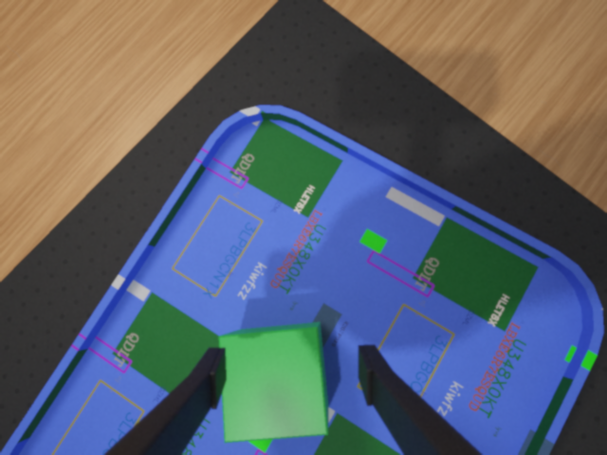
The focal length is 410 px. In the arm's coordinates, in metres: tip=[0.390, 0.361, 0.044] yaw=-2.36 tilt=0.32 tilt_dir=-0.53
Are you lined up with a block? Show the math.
Block: pixel (274, 383)
Spot straight below the gripper: (298, 351)
Gap right in the picture: about -0.011 m
Gap up in the picture: about -0.013 m
Picture right, in the arm's axes = (cos(yaw), sin(yaw)) = (cos(-2.36), sin(-2.36)) = (-0.710, -0.704)
Picture up, in the arm's axes = (-sin(yaw), cos(yaw)) = (0.704, -0.710)
Move = gap right * picture right + gap up * picture up = -0.011 * (-0.710, -0.704) + (-0.013) * (0.704, -0.710) = (-0.001, 0.017) m
Target = tip + move = (0.390, 0.361) + (-0.001, 0.017) = (0.389, 0.378) m
Distance to move = sqrt((-0.001)^2 + 0.017^2) = 0.017 m
Lined up (within 0.02 m)? 0.017 < 0.02, so yes
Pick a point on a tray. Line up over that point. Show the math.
Tray: pixel (343, 268)
Spot straight below the gripper: (298, 351)
Gap right in the picture: about 0.022 m
Gap up in the picture: about 0.039 m
Picture right, in the arm's axes = (cos(yaw), sin(yaw)) = (cos(-2.36), sin(-2.36)) = (-0.710, -0.704)
Picture up, in the arm's axes = (-sin(yaw), cos(yaw)) = (0.704, -0.710)
Move = gap right * picture right + gap up * picture up = 0.022 * (-0.710, -0.704) + 0.039 * (0.704, -0.710) = (0.012, -0.043) m
Target = tip + move = (0.390, 0.361) + (0.012, -0.043) = (0.402, 0.318) m
Distance to move = sqrt(0.012^2 + (-0.043)^2) = 0.045 m
Lined up to begin with (within 0.02 m)? 0.045 >= 0.02, so no
